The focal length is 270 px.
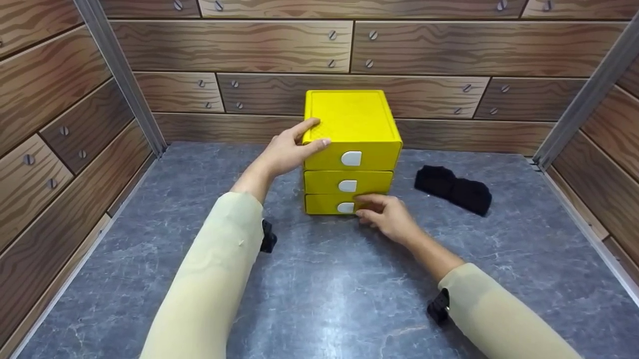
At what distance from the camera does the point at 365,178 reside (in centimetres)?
56.5

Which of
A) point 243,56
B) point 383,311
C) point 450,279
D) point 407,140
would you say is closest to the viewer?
point 450,279

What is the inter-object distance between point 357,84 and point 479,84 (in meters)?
0.308

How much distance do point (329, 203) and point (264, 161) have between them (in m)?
0.230

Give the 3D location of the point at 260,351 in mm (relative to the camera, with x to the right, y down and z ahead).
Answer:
(-83, 301, 458)

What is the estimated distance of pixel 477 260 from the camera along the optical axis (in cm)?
57.5

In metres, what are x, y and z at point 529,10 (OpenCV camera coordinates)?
(0.468, -0.348, 0.576)

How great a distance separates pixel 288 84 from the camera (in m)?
0.725

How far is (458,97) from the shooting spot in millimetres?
720

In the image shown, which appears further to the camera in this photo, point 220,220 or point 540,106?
point 540,106

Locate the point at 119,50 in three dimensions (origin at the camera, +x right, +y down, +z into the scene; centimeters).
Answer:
(-48.0, -31.2, 68.7)

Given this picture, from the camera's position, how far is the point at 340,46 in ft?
2.138

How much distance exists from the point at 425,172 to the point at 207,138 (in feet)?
2.168

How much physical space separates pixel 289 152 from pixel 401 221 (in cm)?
25.2

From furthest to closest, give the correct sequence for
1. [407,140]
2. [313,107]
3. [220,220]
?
[407,140] > [313,107] > [220,220]

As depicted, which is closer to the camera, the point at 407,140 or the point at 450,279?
the point at 450,279

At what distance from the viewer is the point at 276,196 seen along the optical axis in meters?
0.705

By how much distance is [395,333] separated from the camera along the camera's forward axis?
0.475 metres

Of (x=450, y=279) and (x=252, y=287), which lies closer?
(x=450, y=279)

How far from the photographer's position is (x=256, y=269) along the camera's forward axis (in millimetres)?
563

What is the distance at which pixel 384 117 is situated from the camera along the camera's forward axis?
1.823 feet

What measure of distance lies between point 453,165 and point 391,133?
1.217 feet

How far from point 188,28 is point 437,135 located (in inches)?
28.46
